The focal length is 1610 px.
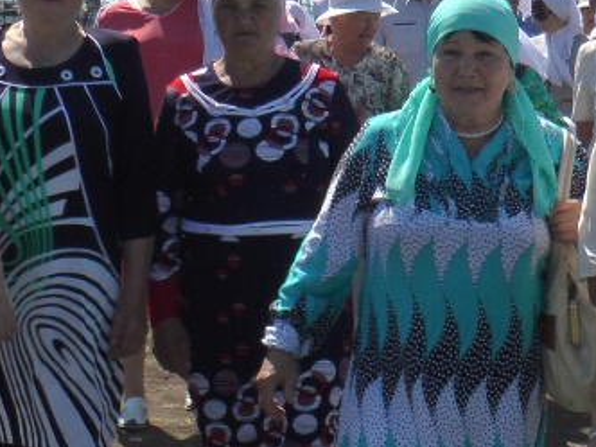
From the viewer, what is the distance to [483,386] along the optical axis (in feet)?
11.8

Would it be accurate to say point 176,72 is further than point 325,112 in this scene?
Yes

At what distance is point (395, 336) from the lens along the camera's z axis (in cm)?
363

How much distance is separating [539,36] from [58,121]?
25.9ft

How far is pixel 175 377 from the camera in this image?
7.55 metres

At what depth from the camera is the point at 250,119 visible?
416 cm

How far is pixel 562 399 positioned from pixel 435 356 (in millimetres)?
304

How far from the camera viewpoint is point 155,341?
4231mm

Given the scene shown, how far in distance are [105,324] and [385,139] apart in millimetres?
929

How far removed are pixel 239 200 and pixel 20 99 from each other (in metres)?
0.61

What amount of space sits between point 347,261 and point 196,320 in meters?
0.67

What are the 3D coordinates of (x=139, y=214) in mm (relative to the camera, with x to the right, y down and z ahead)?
(-407, -22, 4141)

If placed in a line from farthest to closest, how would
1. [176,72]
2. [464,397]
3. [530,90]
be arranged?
1. [176,72]
2. [530,90]
3. [464,397]

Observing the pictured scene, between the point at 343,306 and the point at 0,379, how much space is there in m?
0.98

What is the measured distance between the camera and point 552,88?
10.4 meters

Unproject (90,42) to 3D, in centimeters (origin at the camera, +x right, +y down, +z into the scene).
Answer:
(-54, -47, 421)

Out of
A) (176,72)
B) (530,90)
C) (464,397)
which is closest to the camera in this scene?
(464,397)

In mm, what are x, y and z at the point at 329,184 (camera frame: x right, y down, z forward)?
(83, -103, 4212)

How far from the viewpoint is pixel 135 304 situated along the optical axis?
413 centimetres

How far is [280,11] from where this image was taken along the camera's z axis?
13.9ft

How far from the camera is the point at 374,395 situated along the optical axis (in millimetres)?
3652

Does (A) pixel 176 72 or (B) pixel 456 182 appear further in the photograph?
(A) pixel 176 72

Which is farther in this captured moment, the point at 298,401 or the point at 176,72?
the point at 176,72
